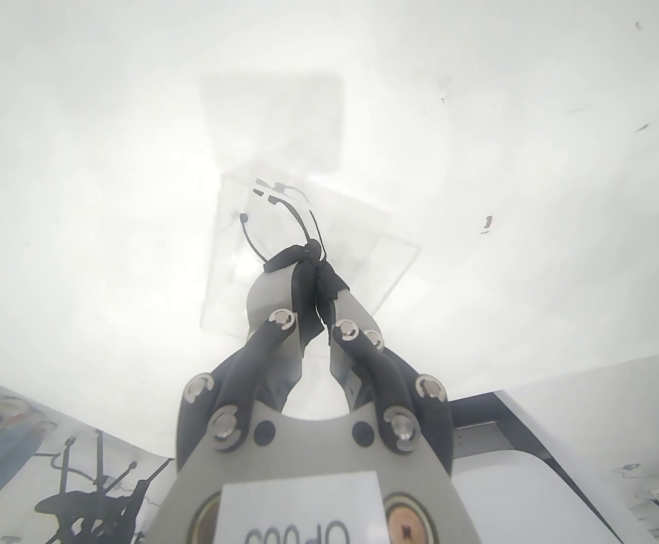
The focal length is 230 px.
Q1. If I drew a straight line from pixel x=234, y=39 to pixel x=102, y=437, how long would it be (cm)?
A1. It comes to 269.5cm.

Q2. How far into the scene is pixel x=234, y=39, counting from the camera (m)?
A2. Approximately 0.100m.

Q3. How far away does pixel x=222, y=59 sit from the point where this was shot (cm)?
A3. It's 10.4cm away.

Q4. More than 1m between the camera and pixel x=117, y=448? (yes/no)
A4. yes

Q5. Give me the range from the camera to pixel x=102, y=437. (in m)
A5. Maybe 1.762m.

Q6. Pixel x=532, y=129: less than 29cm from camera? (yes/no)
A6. yes

